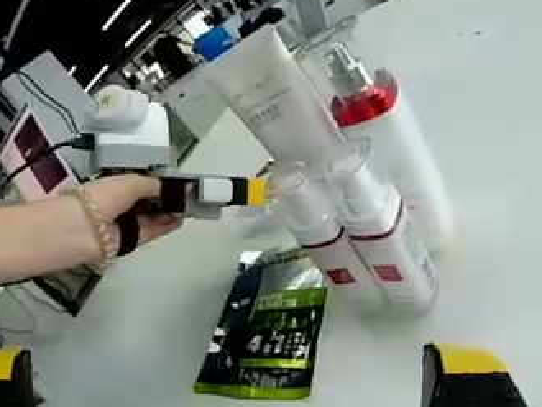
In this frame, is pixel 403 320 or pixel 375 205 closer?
pixel 375 205

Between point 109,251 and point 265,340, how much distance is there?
14.4 cm

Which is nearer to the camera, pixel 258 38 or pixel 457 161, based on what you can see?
pixel 258 38

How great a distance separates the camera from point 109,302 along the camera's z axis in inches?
20.21

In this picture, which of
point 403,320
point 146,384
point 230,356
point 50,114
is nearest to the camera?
point 403,320

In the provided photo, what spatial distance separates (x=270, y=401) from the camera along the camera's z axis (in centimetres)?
22.2

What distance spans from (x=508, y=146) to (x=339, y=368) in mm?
231

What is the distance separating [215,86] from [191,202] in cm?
12.4

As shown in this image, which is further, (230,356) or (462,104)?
(462,104)

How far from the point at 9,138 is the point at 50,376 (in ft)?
2.026

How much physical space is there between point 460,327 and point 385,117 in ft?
0.436

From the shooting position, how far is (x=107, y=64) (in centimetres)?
466.5

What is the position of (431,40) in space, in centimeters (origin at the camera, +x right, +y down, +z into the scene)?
(28.3, -27.5, 50.5)

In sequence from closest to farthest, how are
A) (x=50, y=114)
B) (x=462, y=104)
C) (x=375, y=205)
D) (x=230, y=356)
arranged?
1. (x=375, y=205)
2. (x=230, y=356)
3. (x=462, y=104)
4. (x=50, y=114)

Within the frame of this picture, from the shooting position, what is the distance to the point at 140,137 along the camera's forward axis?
28.2cm

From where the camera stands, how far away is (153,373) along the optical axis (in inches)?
12.40

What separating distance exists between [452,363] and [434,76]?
0.436 metres

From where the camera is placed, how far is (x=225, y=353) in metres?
0.280

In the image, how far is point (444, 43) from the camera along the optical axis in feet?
1.537

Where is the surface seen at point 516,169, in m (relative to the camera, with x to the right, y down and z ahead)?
(0.202, -0.026, 0.231)

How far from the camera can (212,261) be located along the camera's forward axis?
418 mm

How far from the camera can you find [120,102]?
0.264 m

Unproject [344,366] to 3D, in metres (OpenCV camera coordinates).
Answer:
(0.052, 0.109, 0.212)
